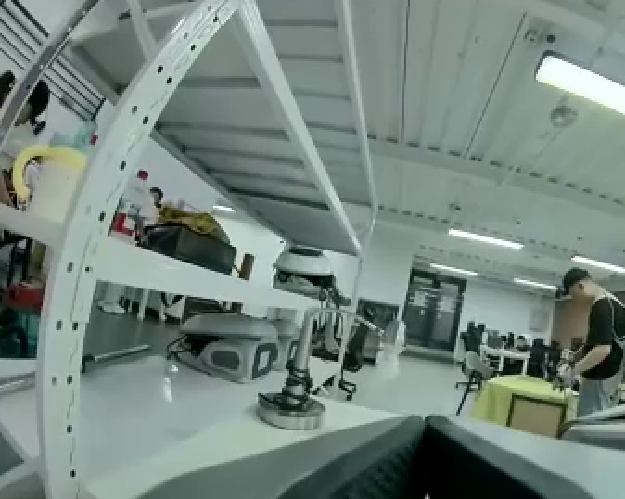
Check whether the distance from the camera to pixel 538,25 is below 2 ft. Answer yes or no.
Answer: No
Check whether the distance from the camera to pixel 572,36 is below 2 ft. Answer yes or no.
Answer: No
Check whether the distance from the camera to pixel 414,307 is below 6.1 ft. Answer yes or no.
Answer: No
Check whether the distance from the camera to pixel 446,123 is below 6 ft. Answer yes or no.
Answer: No
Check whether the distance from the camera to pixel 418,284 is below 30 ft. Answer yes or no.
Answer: Yes
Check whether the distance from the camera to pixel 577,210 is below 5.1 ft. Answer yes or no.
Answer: No
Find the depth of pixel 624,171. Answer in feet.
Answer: 5.3 ft
